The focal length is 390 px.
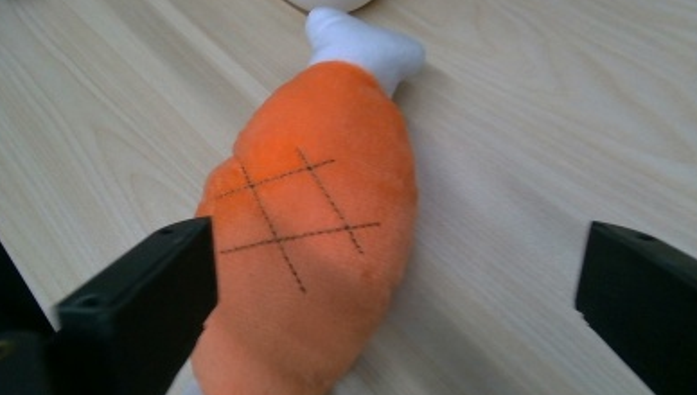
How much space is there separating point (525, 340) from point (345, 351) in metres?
0.070

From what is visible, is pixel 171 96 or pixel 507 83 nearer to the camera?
pixel 507 83

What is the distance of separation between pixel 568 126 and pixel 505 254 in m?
0.065

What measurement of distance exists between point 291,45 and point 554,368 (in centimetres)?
19.2

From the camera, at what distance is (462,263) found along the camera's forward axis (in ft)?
0.511

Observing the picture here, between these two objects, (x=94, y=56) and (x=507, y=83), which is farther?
(x=94, y=56)

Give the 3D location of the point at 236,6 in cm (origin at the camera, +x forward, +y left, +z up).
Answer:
(22.9, 6.5, 11.1)

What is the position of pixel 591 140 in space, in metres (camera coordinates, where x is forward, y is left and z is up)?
(0.166, -0.105, 0.024)

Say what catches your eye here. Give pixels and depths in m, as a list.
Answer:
- plush toy (318, 230): 0.120 m

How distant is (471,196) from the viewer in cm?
16.5

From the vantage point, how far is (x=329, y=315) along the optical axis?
0.119m

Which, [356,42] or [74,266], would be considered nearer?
[356,42]

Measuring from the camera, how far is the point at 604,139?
165 mm

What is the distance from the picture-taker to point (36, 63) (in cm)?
23.8

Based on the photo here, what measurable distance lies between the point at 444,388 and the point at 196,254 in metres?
0.107

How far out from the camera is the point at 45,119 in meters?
0.220

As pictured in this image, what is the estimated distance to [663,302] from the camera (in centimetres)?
6.8

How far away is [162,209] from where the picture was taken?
18.7 centimetres
